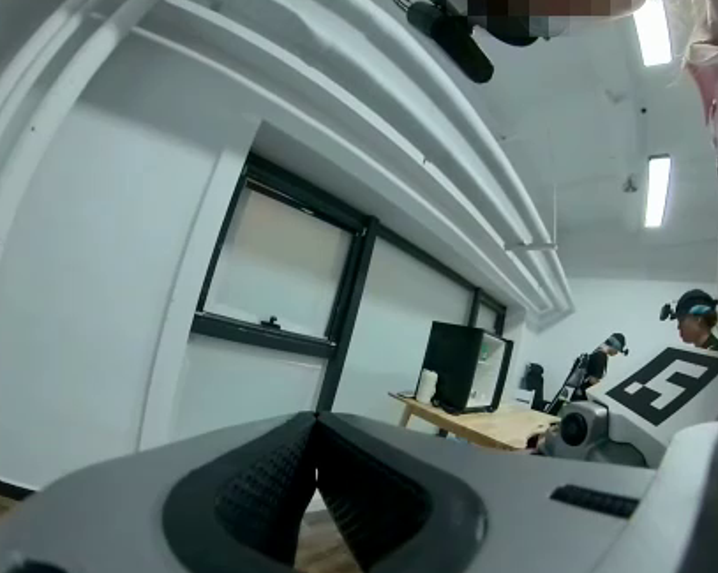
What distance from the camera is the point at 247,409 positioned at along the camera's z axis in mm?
1280

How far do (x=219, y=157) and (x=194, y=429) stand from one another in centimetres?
128.5

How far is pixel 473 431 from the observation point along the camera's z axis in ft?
3.69

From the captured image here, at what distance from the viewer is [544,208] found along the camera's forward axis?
340.6 cm

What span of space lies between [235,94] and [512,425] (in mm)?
2140

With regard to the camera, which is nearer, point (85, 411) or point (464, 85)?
point (85, 411)

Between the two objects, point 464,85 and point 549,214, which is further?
point 549,214

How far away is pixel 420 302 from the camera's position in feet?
7.32

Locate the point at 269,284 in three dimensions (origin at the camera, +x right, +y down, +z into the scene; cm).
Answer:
(-47.5, -0.9, 135.8)

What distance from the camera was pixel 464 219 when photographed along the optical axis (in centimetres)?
194.6

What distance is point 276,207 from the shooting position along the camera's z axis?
1.35m

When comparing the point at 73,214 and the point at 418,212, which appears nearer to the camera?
the point at 73,214

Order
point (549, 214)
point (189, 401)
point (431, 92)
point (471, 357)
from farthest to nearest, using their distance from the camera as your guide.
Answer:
point (549, 214) → point (471, 357) → point (189, 401) → point (431, 92)

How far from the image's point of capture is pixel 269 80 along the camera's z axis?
0.96m

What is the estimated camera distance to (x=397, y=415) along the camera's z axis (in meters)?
2.12

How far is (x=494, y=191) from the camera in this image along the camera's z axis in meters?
1.59

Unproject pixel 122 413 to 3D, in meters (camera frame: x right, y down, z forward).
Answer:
(-0.803, 0.455, 0.655)

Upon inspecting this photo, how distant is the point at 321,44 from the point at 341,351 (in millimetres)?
1526

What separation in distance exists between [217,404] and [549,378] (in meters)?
4.41

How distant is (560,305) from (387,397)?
10.296 ft

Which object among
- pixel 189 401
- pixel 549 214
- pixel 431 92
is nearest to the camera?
pixel 431 92

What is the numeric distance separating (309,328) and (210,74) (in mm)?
1374

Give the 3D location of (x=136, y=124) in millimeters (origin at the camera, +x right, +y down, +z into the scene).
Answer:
(-752, -580, 645)
